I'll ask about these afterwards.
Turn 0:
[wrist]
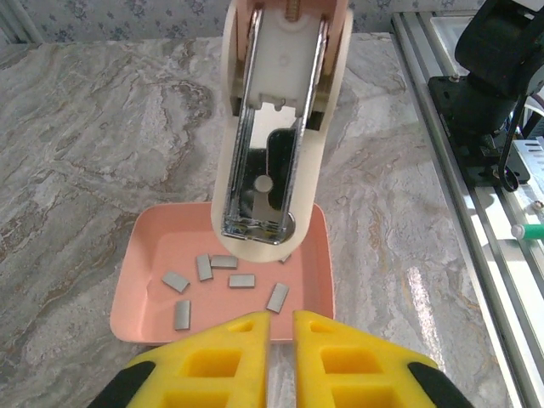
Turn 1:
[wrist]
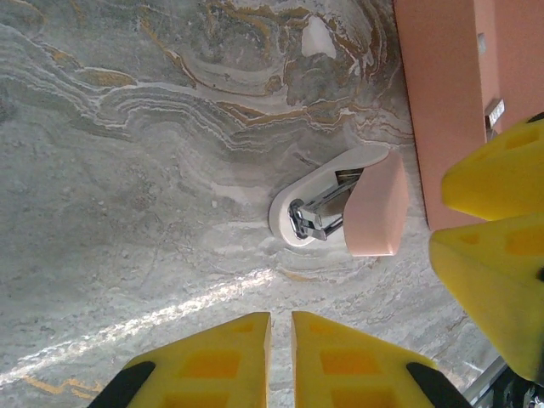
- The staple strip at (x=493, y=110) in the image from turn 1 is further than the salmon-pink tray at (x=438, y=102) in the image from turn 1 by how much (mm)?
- The staple strip at (x=493, y=110) in the image from turn 1 sits 71 mm further back.
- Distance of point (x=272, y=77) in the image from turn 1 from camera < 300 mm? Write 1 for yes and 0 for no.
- 1
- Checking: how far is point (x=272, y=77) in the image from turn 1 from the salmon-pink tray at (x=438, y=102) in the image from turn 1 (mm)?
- My estimate is 96 mm.
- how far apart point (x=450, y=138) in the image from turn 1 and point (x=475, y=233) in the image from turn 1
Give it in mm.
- That's roughly 102 mm.
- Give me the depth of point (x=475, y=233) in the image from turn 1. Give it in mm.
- Approximately 92 mm.
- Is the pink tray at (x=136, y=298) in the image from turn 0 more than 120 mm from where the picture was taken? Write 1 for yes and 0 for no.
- 1
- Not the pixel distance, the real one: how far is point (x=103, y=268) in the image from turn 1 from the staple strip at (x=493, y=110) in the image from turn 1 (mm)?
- They're about 277 mm apart.
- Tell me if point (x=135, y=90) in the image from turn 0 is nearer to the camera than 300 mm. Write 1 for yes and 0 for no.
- 0
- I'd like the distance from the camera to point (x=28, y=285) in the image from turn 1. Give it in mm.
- Roughly 101 mm from the viewpoint.
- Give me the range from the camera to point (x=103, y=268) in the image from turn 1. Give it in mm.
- That's 113 mm.
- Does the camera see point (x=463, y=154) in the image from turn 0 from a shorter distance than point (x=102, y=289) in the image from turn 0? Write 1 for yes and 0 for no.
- 0
